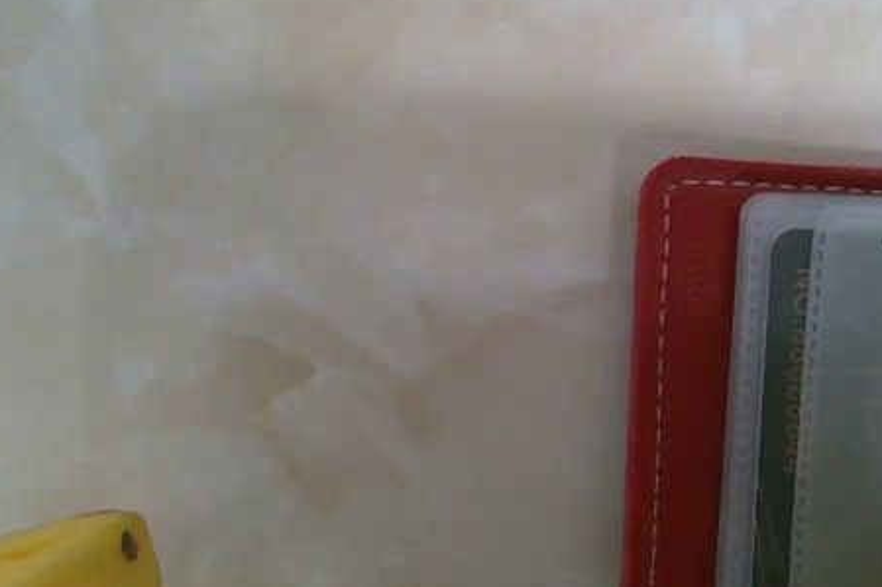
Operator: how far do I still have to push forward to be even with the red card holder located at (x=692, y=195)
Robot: 2.4 cm
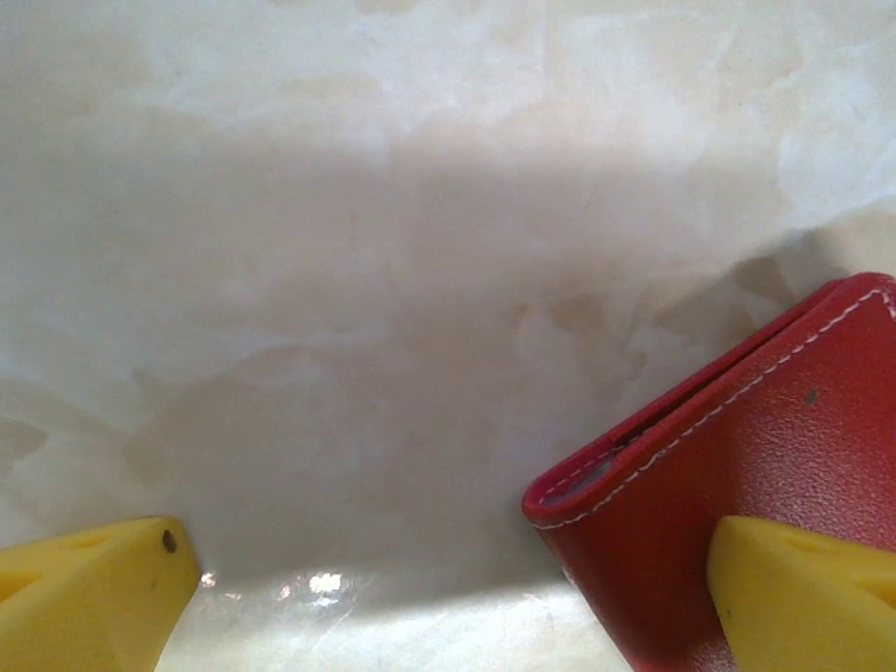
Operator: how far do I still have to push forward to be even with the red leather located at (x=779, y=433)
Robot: 0.6 cm
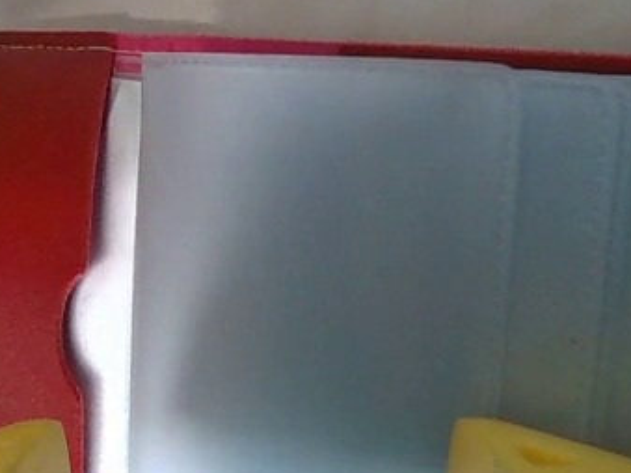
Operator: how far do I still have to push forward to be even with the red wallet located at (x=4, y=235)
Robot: 5.3 cm
